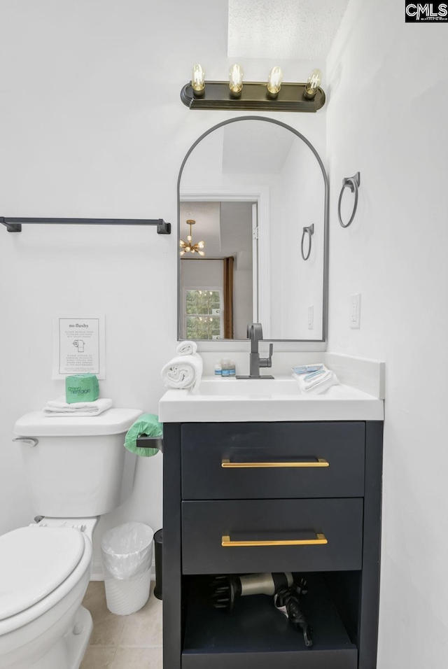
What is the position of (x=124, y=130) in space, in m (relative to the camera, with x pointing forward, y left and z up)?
(1.54, 0.43, 0.88)

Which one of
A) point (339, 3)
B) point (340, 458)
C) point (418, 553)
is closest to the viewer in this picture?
point (418, 553)

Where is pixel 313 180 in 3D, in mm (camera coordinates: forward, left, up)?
(1564, -392, 673)

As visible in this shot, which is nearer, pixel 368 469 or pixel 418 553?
pixel 418 553

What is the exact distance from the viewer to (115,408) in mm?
1569

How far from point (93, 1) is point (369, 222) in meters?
1.51

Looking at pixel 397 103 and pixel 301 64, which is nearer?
pixel 397 103

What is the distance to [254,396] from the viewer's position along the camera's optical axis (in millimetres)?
1202

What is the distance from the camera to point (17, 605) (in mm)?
860

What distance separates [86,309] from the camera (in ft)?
5.13

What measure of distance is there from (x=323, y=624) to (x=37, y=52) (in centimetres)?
243

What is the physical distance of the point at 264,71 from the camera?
1.56 metres

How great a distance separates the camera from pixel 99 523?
1.61 m

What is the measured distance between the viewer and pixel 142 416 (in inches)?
57.0

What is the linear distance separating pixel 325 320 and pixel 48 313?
1205mm

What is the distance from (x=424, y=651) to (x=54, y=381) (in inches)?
59.5

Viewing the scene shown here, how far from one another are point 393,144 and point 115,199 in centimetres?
109

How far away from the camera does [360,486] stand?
103cm

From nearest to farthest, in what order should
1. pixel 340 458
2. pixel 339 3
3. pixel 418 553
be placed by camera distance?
pixel 418 553
pixel 340 458
pixel 339 3

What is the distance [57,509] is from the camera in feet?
4.52

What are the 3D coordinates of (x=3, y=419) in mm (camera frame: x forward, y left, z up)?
(1567, 964, -371)

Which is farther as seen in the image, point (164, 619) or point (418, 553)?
point (164, 619)

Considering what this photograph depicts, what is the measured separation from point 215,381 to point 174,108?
3.87ft
